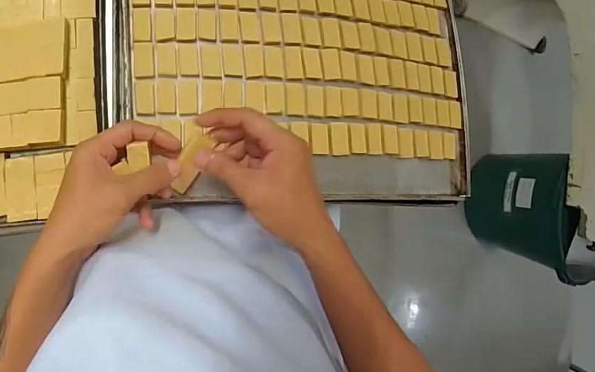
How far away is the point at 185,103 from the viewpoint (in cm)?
45.8

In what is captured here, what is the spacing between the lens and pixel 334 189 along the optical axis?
529 mm

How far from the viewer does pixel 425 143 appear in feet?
1.848

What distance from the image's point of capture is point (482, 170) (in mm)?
1545

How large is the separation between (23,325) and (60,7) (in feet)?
1.157

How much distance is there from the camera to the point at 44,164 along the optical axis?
42.2 cm

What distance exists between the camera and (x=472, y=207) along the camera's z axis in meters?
1.631

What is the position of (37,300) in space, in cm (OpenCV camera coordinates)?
(-19.7, 8.5, 28.5)

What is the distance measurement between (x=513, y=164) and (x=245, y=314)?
4.563 ft

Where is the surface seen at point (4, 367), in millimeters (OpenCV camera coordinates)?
(-223, 137, 263)

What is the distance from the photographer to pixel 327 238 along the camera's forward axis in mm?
370

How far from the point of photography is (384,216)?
1.536 metres

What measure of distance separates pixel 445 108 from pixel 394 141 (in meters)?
0.106

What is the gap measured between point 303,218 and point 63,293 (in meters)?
0.208

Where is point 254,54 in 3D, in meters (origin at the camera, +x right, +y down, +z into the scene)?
(-0.042, -0.150, 0.489)

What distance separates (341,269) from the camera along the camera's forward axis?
0.362 m
